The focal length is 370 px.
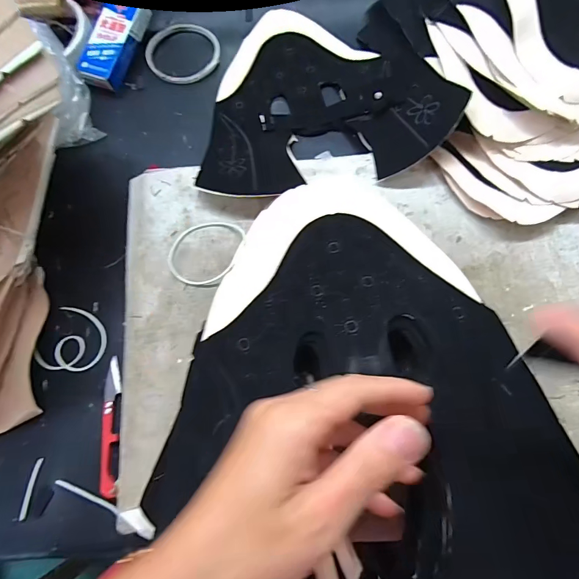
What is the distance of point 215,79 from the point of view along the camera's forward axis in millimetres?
416

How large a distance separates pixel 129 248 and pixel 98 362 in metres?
0.100

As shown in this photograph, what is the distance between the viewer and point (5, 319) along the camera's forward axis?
0.303 meters

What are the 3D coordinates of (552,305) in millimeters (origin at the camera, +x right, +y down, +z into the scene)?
(216, 13, 304)

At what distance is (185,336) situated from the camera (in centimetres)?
29.5

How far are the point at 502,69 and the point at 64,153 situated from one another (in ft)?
1.379

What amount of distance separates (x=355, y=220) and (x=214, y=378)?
153 mm

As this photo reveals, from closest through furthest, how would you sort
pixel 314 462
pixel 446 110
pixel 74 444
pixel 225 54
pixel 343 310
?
pixel 314 462 → pixel 343 310 → pixel 74 444 → pixel 446 110 → pixel 225 54

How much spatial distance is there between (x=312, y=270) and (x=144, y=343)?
14.4 cm

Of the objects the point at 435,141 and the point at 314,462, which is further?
the point at 435,141

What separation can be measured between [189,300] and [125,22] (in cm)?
32.7

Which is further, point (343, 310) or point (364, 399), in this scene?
point (343, 310)

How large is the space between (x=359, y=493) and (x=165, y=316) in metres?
0.208

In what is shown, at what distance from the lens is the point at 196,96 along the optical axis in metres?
0.411

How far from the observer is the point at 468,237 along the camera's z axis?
32.5cm

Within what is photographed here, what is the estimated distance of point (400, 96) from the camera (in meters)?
0.365

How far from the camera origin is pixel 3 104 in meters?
0.243

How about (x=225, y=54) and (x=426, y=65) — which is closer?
(x=426, y=65)

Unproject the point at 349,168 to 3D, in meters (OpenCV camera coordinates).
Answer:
(0.056, -0.114, 0.350)

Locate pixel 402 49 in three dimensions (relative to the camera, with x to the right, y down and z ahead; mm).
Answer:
(119, -253, 391)

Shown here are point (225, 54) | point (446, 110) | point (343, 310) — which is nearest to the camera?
point (343, 310)

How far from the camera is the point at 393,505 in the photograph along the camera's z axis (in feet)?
0.608

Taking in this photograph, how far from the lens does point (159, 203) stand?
33.5cm
